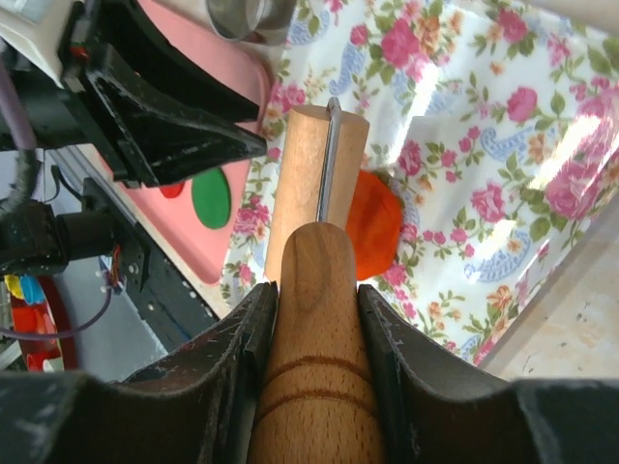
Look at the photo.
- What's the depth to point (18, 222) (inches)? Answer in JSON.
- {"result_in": 19.1}
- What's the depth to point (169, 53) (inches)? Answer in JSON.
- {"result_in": 11.0}
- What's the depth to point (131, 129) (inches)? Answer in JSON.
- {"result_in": 9.8}
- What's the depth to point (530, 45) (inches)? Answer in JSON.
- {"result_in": 7.4}
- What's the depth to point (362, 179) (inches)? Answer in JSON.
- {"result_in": 10.2}
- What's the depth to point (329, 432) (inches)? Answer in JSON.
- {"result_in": 3.2}
